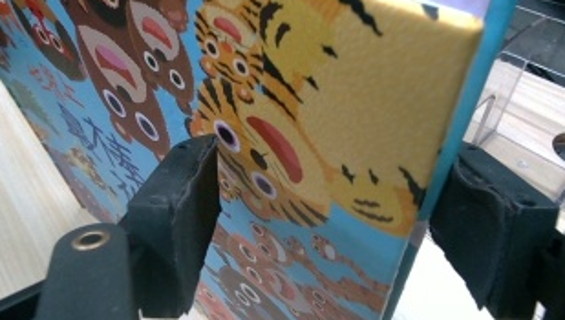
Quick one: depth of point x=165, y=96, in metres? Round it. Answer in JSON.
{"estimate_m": 0.13}
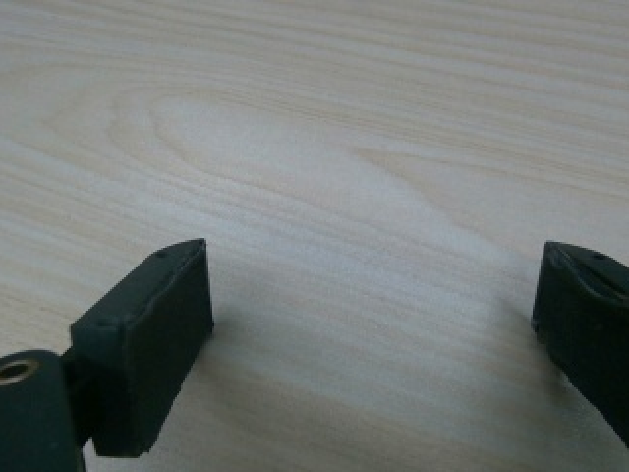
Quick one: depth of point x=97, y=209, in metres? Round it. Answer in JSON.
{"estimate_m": 0.13}
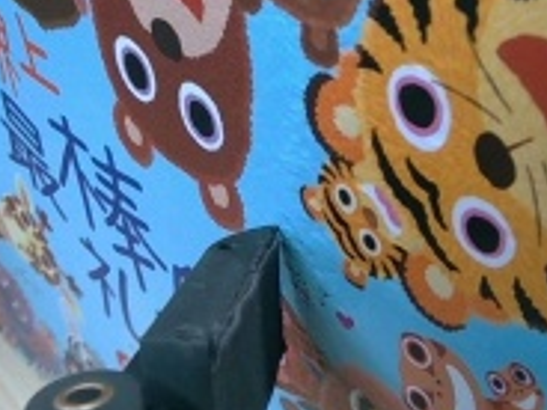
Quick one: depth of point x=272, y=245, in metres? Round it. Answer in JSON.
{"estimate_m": 0.10}
